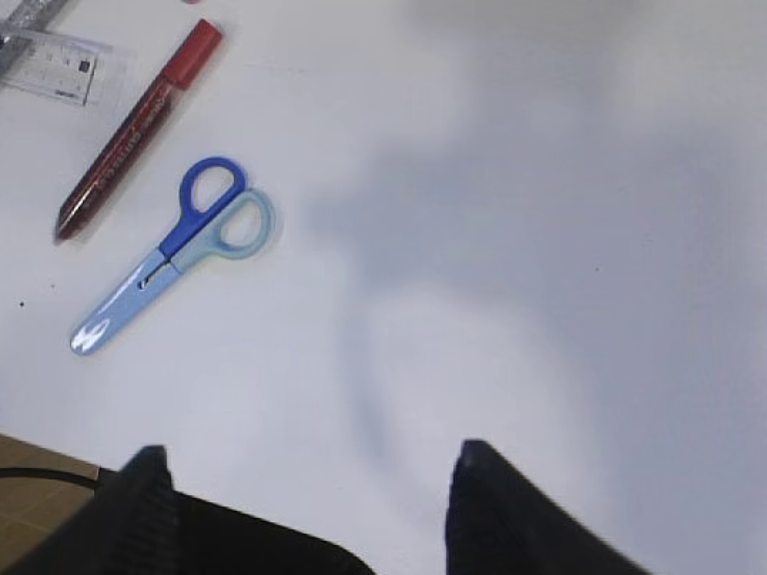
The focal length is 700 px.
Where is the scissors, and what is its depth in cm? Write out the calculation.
Position in the image: (194, 238)
Edges: (80, 353), (245, 187)
Apparent size = √((245 − 80)² + (353 − 187)²) = 234 px
True size ≈ 11.7 cm
Distance from the camera = focal length × true size ÷ apparent size = 700 × 11.7 ÷ 234 = 35.0 cm
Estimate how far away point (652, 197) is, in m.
0.295
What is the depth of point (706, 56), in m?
0.291
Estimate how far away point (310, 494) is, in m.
0.329
